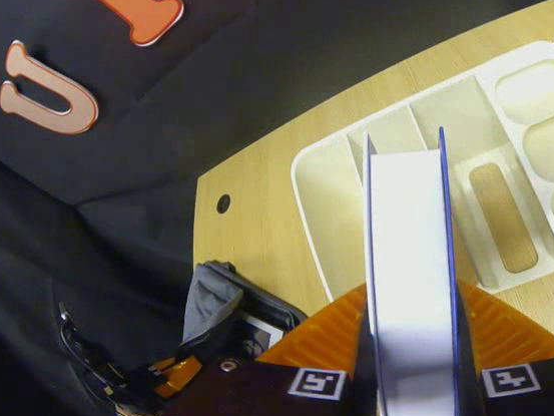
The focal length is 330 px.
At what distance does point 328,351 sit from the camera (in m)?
0.101

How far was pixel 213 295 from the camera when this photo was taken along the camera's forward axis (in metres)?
0.673

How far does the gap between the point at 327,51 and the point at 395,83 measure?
160 mm

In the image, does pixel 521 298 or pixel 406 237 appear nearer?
pixel 406 237

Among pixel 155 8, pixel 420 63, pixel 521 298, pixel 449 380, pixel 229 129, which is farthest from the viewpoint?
pixel 229 129

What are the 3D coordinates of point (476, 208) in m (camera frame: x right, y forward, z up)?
(0.267, 0.375, -0.007)

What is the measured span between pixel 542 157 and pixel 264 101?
58.3 centimetres

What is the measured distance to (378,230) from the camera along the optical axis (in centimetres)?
12.9

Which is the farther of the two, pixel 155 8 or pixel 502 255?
pixel 155 8

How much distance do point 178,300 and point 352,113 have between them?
1.133 meters

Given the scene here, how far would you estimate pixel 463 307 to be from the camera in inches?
4.22

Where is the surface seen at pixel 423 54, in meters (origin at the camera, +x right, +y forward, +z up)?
(0.281, 0.536, 0.359)

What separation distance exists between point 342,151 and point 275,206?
0.334m

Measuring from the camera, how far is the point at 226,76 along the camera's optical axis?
0.596 metres

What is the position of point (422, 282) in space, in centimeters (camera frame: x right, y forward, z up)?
(5.5, 11.7, -3.6)

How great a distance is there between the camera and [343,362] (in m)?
0.093

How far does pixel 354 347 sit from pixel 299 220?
53.9 centimetres

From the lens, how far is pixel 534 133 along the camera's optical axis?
0.215 m

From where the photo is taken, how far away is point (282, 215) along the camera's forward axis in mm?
680

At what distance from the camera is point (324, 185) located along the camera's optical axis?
437 mm

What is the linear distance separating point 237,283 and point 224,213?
238mm

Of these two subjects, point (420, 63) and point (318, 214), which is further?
point (420, 63)

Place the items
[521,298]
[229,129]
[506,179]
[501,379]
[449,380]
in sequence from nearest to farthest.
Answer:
[501,379], [449,380], [521,298], [506,179], [229,129]
